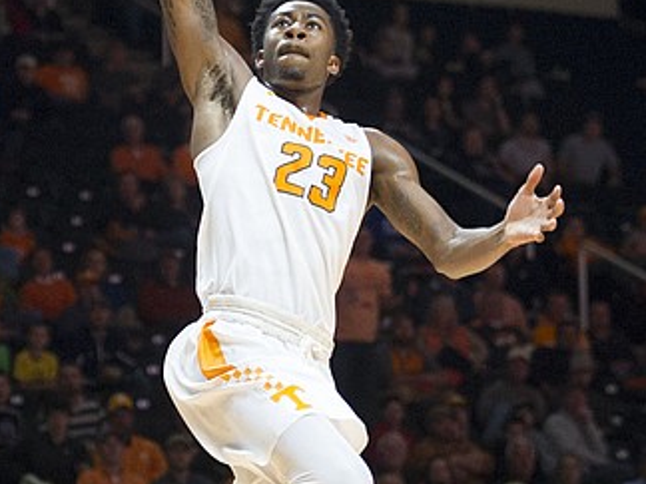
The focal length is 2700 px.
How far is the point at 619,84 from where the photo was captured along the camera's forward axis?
73.0 feet

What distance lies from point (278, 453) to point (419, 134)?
43.9 feet

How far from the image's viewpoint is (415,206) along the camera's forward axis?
735 centimetres

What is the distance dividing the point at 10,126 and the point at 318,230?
37.7ft

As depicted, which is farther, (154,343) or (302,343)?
(154,343)

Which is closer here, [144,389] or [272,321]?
[272,321]

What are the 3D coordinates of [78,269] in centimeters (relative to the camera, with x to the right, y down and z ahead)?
(-154, 18, 1715)

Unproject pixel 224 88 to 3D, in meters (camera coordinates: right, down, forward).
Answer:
(-0.26, -0.41, 7.14)

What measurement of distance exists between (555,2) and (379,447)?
960 centimetres

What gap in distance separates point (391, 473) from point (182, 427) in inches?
53.6

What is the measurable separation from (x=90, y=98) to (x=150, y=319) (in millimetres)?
2976

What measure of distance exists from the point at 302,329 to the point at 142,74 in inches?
520

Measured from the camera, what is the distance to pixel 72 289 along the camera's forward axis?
16569mm

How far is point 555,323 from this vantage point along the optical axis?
18.0 metres

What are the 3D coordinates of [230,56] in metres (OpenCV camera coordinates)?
(-0.25, -0.49, 7.18)

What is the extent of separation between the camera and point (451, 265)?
23.7 ft

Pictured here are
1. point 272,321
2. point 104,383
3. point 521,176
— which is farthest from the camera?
point 521,176

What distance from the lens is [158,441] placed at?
15.5m

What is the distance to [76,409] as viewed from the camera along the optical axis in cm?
1519

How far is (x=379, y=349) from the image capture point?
53.5ft

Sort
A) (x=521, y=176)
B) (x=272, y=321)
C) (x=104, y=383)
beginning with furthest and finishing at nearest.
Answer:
(x=521, y=176) → (x=104, y=383) → (x=272, y=321)

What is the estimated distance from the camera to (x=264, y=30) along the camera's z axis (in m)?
7.31
